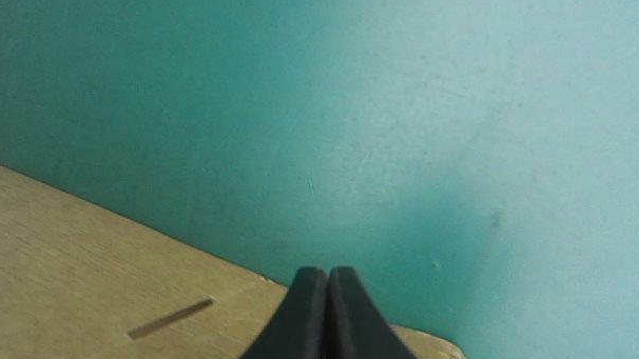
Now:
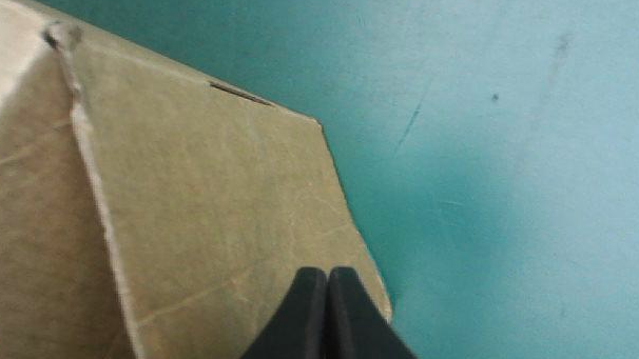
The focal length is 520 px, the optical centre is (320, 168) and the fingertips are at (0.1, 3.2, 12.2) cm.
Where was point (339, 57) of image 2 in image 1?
[289, 218]
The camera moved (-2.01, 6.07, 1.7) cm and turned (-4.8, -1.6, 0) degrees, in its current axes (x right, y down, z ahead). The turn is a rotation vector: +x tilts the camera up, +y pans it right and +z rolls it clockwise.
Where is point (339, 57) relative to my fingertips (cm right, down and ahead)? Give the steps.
Same point in image 1: (289, 218)
Lens distortion: small
Corrected for the turn = (289, 218) rotated by (4.8, 1.6, 0) degrees = (304, 174)
Disparity in y = 174 − 57 = 117 px
Pixels from centre = 174 − 168 = 6 px
Depth = (focal length × move down − pixels from centre × move ahead) / disparity = (520 × 6.07 − 6 × 1.7) / 117 = (3156.4 − 10.2) / 117 = 3146.2 / 117 = 26.9 cm
Right of the camera = (x − centre x) × depth / focal length = (339 − 320) × 26.9 / 520 = 1.0 cm
Down from the camera = (y − centre y) × depth / focal length = (57 − 168) × 26.9 / 520 = -5.7 cm
Offset = (right, down, depth) − fingertips = (1.0, -5.7, 26.9) − (0.1, 3.2, 12.2) = (0.9, -8.9, 14.7) cm
Is that point where the fingertips would close? no
